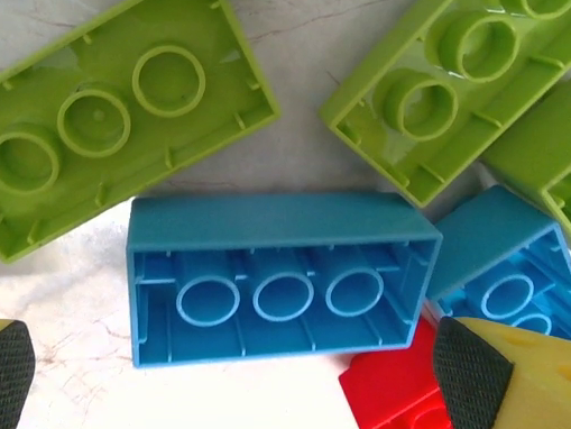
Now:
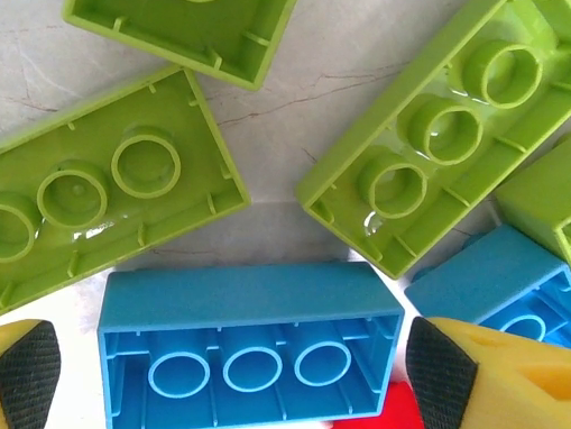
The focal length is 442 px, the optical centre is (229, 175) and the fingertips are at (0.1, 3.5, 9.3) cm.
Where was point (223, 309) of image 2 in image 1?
[254, 231]
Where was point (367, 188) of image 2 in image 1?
[395, 108]
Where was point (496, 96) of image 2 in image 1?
[535, 6]
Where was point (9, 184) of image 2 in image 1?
[28, 109]
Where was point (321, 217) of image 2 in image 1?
[348, 137]
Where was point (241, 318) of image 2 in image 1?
[275, 238]
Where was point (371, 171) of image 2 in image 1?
[399, 91]
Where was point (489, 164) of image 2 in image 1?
[523, 84]
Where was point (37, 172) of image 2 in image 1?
[55, 94]
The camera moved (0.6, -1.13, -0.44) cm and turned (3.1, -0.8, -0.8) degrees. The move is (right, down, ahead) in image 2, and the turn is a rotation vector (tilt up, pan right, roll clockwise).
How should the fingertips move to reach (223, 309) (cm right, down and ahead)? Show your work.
Match in image 1: (254, 231)
Lens distortion: small
With the camera's turn undone = (254, 231) rotated by (-3.1, 0.8, 0.8) degrees = (259, 256)
Disparity in y = 256 - 309 = -53 px
Pixels from centre = 256 - 175 = 81 px
Depth = (focal length * move down - pixels from centre * move ahead) / disparity = (442 * (-1.13) - 81 * (-0.44)) / (-53) = (-499.46 - (-35.64)) / (-53) = -463.82 / (-53) = 8.8 cm
Right of the camera = (x - centre x) * depth / focal length = (223 - 229) * 8.8 / 442 = -0.1 cm
Down from the camera = (y - centre y) * depth / focal length = (309 - 175) * 8.8 / 442 = 2.7 cm
From the fingertips = (right, down, depth) - fingertips = (-0.1, 2.7, 8.8) - (0.1, 3.5, 9.3) = (-0.2, -0.8, -0.5) cm
Would closing now pinch that exact spot? maybe
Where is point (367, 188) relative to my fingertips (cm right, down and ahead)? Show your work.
Match in image 1: (395, 108)
Lens distortion: small
With the camera's turn undone = (395, 108) rotated by (-3.1, 0.8, 0.8) degrees = (402, 134)
Disparity in y = 134 - 188 = -54 px
Pixels from centre = 134 - 175 = -41 px
Depth = (focal length * move down - pixels from centre * move ahead) / disparity = (442 * (-1.13) - (-41) * (-0.44)) / (-54) = (-499.46 - 18.04) / (-54) = -517.5 / (-54) = 9.6 cm
Right of the camera = (x - centre x) * depth / focal length = (367 - 229) * 9.6 / 442 = 3.0 cm
Down from the camera = (y - centre y) * depth / focal length = (188 - 175) * 9.6 / 442 = 0.3 cm
From the fingertips = (right, down, depth) - fingertips = (3.0, 0.3, 9.6) - (0.1, 3.5, 9.3) = (2.9, -3.2, 0.3) cm
Would closing now pinch that exact spot? no
